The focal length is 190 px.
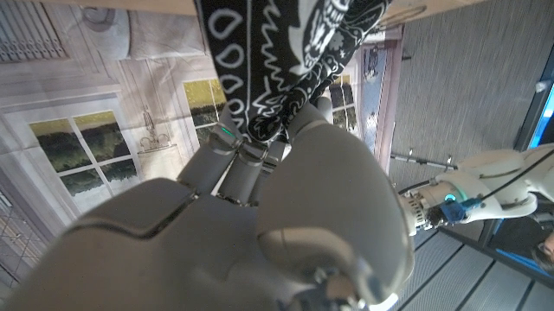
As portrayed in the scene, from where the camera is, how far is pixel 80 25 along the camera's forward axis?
0.446m

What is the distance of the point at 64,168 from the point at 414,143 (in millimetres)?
2149

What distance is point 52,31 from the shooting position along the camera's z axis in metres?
0.430

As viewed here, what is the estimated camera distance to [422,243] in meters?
1.668

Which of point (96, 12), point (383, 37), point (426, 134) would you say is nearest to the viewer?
point (96, 12)

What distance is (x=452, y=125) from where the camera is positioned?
4.876 ft

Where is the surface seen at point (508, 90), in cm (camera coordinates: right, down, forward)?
(145.1, -42.5, 123.0)

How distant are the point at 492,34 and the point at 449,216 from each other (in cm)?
167.0

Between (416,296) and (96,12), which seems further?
(416,296)

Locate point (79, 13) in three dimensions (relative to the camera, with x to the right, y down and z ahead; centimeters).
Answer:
(-45.9, -31.4, 44.0)

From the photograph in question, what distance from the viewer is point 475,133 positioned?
1.401m

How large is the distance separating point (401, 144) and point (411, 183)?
366mm

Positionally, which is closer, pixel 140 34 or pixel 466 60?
pixel 140 34

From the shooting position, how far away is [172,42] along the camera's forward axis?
1.739ft

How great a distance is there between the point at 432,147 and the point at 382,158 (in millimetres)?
884

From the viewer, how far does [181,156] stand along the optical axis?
614mm

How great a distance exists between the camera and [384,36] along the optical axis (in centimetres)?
80.3

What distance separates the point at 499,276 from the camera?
140.7 centimetres

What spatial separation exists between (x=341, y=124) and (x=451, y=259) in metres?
1.564

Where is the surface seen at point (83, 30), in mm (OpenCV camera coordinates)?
(-461, -285, 451)

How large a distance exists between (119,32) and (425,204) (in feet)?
2.422

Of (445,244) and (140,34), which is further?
(445,244)

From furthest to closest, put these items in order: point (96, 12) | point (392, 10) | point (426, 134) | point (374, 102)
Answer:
point (426, 134) → point (374, 102) → point (392, 10) → point (96, 12)
